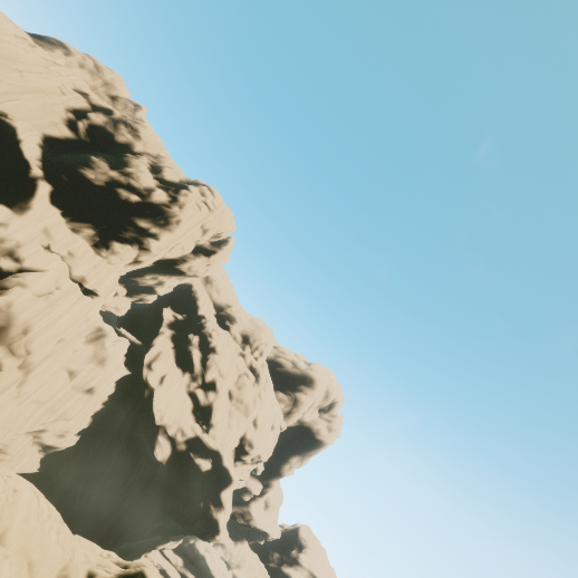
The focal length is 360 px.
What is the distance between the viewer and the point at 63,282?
1195 inches

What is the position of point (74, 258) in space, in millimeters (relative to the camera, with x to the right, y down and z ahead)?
(-19922, -2909, 32920)

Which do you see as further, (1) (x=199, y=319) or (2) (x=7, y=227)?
(1) (x=199, y=319)

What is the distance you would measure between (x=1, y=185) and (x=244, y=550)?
86439mm

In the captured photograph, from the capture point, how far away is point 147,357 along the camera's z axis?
151 ft

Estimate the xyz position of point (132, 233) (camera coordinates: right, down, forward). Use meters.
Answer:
(-16.59, -5.91, 37.45)

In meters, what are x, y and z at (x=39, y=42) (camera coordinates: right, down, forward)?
(-30.90, -30.52, 42.67)

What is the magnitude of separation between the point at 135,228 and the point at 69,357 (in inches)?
554

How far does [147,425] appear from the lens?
134ft

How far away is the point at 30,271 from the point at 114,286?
26.6 ft

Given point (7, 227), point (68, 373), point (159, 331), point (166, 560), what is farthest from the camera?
point (166, 560)

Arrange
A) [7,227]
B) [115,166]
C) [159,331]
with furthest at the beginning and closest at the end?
[159,331] → [115,166] → [7,227]

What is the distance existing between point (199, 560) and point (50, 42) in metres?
86.2

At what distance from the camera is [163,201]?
38.5 metres

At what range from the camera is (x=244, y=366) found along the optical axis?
58844mm

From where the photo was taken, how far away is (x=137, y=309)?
59.5 m

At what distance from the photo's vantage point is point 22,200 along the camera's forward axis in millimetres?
31068

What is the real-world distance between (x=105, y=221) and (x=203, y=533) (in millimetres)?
35871

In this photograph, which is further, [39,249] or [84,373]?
[84,373]

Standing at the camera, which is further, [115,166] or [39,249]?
[115,166]

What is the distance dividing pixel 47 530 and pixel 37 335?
951 inches

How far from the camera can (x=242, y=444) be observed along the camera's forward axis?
5254 centimetres

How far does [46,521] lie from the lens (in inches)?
375
